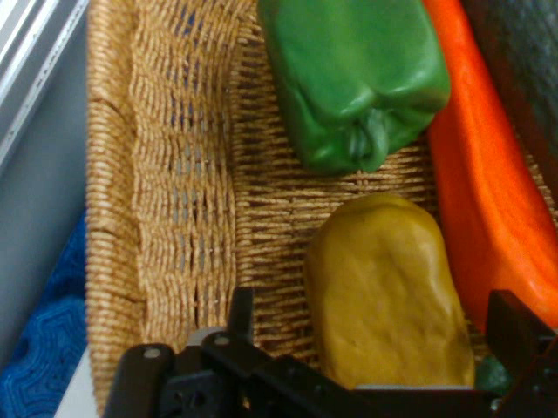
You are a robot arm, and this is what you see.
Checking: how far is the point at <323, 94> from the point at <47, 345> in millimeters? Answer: 390mm.
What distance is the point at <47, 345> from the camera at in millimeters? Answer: 469mm.
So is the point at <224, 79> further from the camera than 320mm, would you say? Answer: No.
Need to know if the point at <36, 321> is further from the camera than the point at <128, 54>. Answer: Yes.
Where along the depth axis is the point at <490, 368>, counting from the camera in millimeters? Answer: 211mm.
